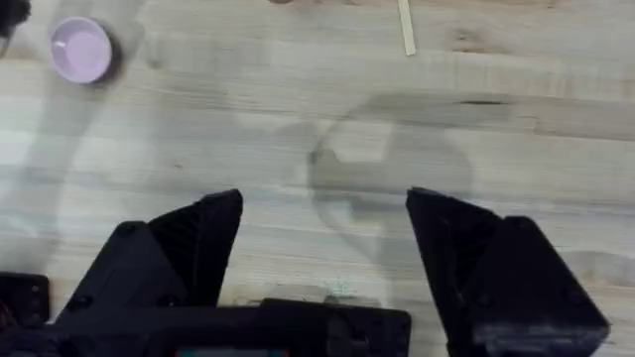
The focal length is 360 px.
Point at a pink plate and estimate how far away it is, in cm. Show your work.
Pixel: (80, 41)
Edges: (52, 50), (111, 50)
Span in the image = 111 - 52 = 59 px
Actual span ≈ 7.7 cm
Depth = focal length · actual span / span in the image = 360 · 7.7 / 59 = 47.0 cm
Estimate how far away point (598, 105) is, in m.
0.43
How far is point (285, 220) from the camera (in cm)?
47.5
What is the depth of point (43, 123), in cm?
47.3
